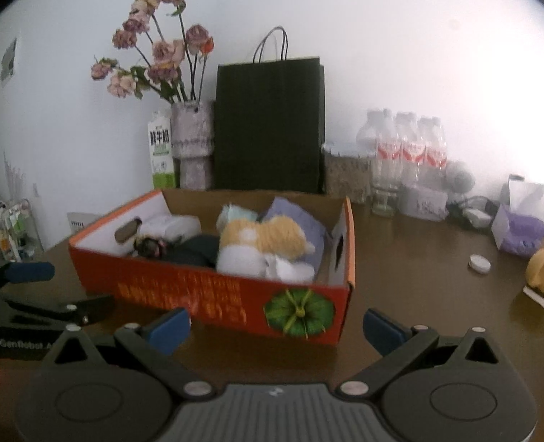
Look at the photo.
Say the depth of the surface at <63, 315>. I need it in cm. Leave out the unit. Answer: 11.8
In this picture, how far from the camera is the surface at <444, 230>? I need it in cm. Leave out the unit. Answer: 46.3
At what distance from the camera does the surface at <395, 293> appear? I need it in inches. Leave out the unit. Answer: 11.5
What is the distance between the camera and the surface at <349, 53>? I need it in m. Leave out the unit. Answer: 0.554
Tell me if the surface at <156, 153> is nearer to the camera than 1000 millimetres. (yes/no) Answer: Yes
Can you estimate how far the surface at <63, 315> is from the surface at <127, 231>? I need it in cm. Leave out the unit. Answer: 27.0
